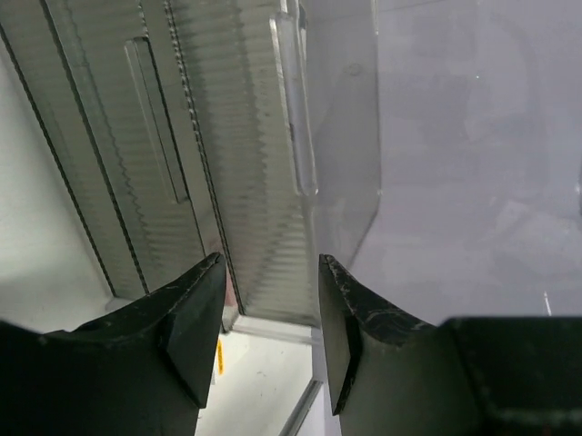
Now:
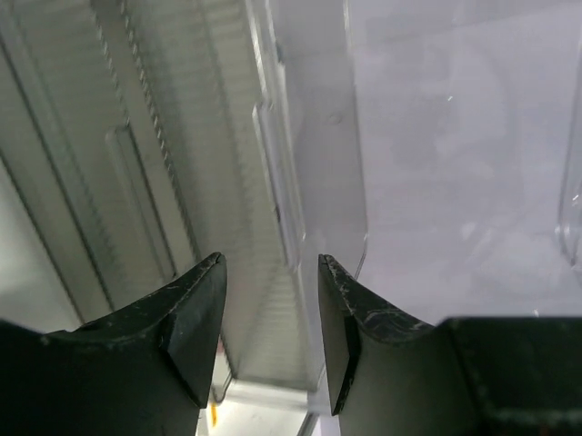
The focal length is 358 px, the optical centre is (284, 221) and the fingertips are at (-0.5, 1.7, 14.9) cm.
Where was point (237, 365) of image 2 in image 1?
[245, 303]
